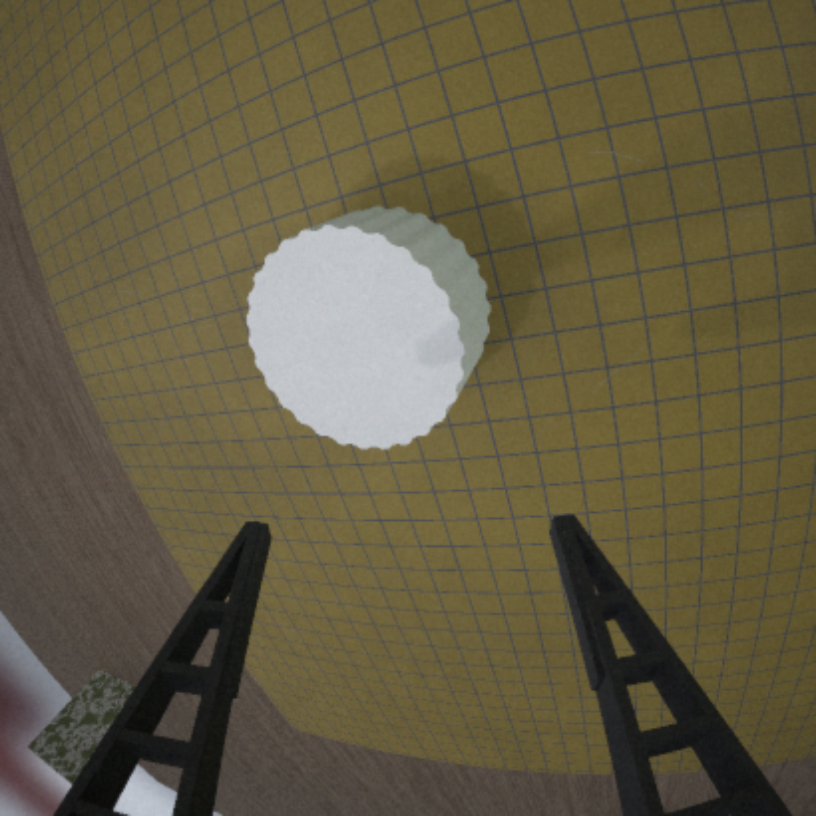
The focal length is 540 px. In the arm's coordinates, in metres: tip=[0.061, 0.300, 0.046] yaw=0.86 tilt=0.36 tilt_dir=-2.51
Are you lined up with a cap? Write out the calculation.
Cap: at (369, 325)
Where the gripper would land: (485, 383)
Offset right in the picture: about -0.022 m
Offset up in the picture: about 0.025 m
Picture right, in the arm's axes = (cos(yaw), sin(yaw)) = (cos(0.86), sin(0.86)) = (0.652, 0.758)
Picture up, in the arm's axes = (-sin(yaw), cos(yaw)) = (-0.758, 0.652)
Move = offset right * picture right + offset up * picture up = -0.022 * (0.652, 0.758) + 0.025 * (-0.758, 0.652) = (-0.033, 0.000) m
Target = tip + move = (0.061, 0.300) + (-0.033, 0.000) = (0.028, 0.300) m
Distance to move = sqrt((-0.033)^2 + 0.000^2) = 0.033 m
Lined up (within 0.02 m)? 0.033 >= 0.02, so no
